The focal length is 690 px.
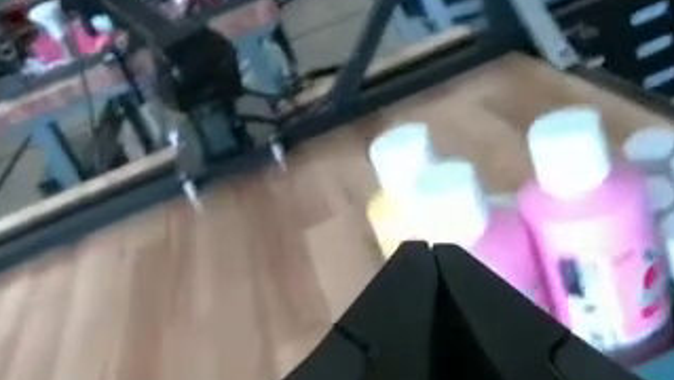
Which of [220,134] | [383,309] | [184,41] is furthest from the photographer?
[220,134]

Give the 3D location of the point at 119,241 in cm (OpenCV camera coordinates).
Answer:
(-23.0, 5.4, 74.1)

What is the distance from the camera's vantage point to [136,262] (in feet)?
2.246

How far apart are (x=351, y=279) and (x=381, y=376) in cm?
45.7

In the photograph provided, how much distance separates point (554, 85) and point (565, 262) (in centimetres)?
46.6

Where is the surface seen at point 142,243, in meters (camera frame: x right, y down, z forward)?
(-0.200, 0.055, 0.720)

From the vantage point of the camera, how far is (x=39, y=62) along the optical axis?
2.010 metres

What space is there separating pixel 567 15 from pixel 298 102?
342 millimetres

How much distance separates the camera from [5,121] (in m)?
1.717

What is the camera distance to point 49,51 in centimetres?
195.6

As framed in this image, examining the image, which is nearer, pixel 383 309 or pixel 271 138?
pixel 383 309

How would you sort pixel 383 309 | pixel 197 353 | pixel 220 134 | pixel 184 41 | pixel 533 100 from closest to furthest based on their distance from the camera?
pixel 383 309
pixel 197 353
pixel 533 100
pixel 184 41
pixel 220 134

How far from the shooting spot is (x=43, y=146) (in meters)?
1.774

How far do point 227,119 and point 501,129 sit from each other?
0.317 m

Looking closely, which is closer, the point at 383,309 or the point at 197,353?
the point at 383,309

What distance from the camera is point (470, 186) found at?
240 mm

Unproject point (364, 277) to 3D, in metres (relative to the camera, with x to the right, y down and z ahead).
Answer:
(0.021, 0.065, 0.516)

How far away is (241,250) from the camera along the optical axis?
0.624m

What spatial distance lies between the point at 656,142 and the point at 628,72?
1.847 ft

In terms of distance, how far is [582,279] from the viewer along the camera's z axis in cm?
26.0

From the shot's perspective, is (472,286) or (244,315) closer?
(472,286)

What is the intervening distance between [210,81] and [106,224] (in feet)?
0.678

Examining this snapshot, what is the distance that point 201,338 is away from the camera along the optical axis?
526 millimetres
